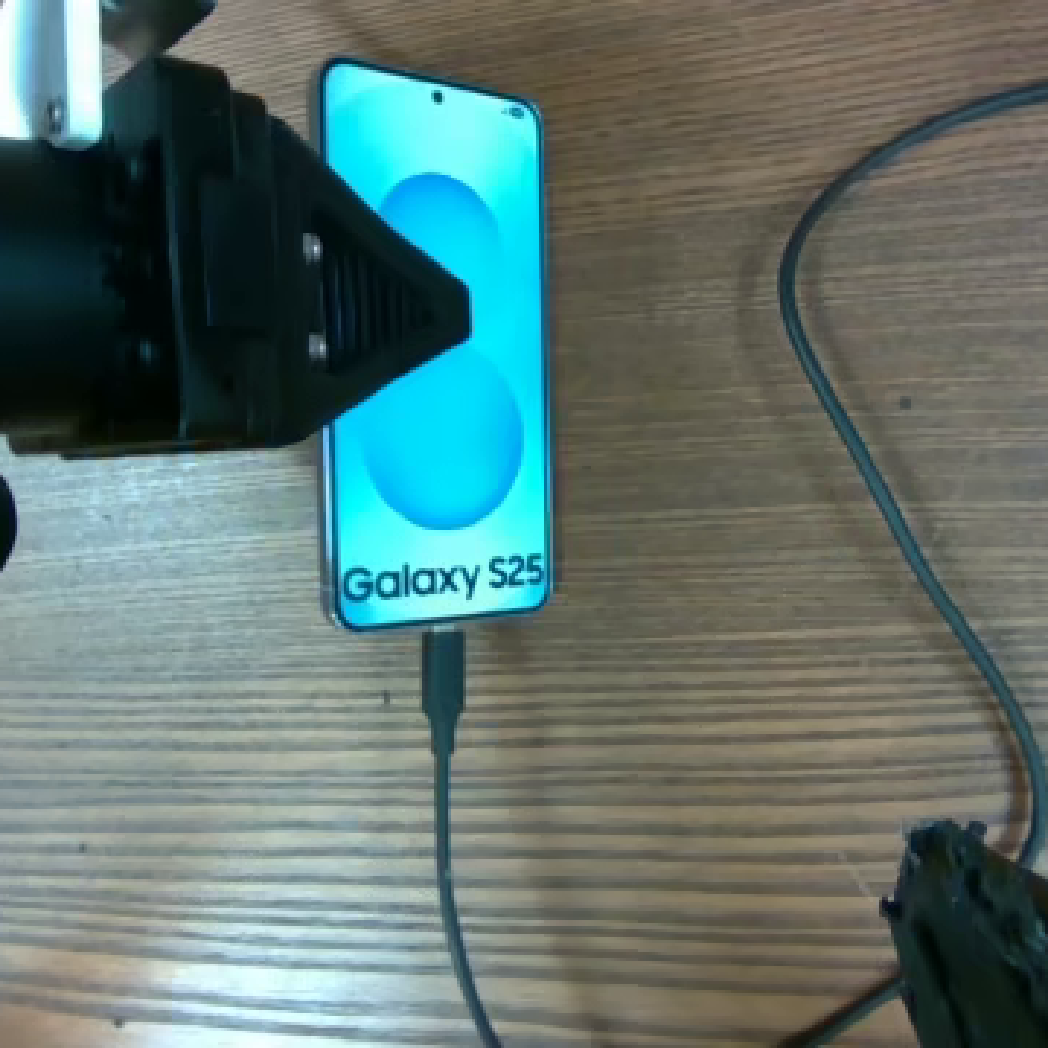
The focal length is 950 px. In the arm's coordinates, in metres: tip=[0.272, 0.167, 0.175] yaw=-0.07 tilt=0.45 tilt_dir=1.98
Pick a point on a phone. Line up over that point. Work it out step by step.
Phone: at (441, 449)
Going straight down, the gripper lands at: (581, 619)
Error right in the image ≈ -0.036 m
Error up in the image ≈ 0.049 m
Image right, in the arm's axes = (cos(yaw), sin(yaw)) = (cos(-0.07), sin(-0.07)) = (0.998, -0.070)
Image up, in the arm's axes = (-sin(yaw), cos(yaw)) = (0.070, 0.998)
Move = error right * image right + error up * image up = -0.036 * (0.998, -0.070) + 0.049 * (0.070, 0.998) = (-0.032, 0.051) m
New position = tip + move = (0.272, 0.167) + (-0.032, 0.051) = (0.240, 0.218) m
Distance to move = sqrt((-0.032)^2 + 0.051^2) = 0.060 m
Lined up before the move (within 0.02 m)? 0.060 >= 0.02, so no
